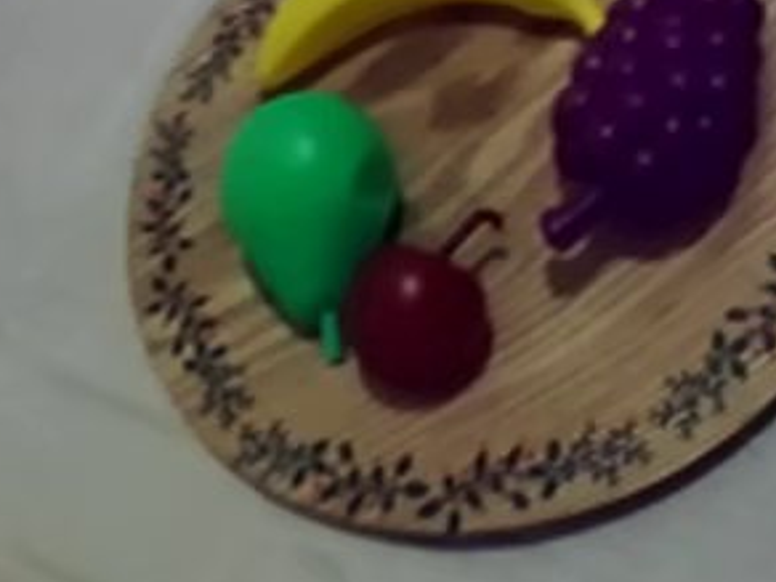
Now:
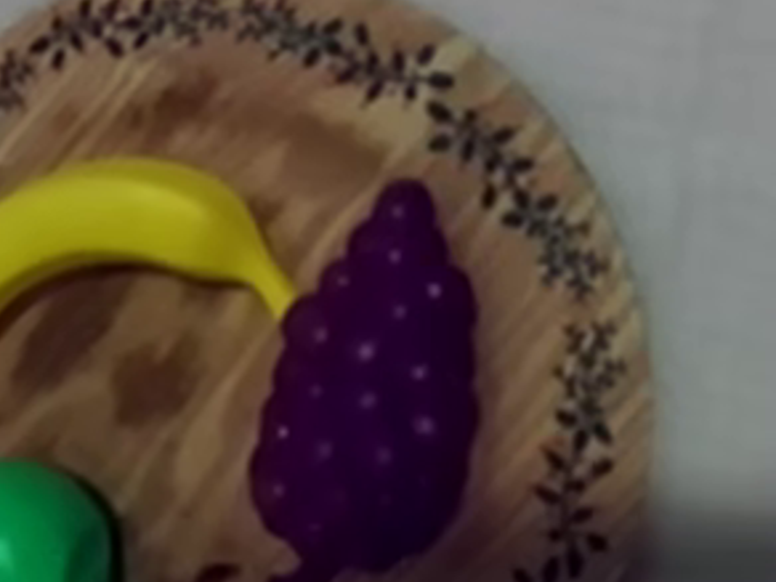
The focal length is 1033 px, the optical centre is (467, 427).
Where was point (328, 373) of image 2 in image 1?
[640, 23]
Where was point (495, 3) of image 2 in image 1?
out of view
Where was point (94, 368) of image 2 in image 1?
[420, 88]
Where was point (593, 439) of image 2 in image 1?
out of view
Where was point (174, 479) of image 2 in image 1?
[467, 173]
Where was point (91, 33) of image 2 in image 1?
out of view
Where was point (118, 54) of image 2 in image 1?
out of view
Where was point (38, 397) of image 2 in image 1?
[360, 109]
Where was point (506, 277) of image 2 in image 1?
out of view
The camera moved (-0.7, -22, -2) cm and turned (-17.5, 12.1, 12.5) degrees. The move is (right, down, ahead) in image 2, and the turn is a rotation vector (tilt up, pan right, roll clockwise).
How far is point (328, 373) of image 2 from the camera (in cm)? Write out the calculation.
Same point in image 1: (640, 23)
Lens distortion: too large to triangulate
Depth ≈ 29.7 cm
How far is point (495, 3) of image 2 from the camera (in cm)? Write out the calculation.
Same point in image 1: out of view, so can't triangulate
Depth ≈ 33.2 cm
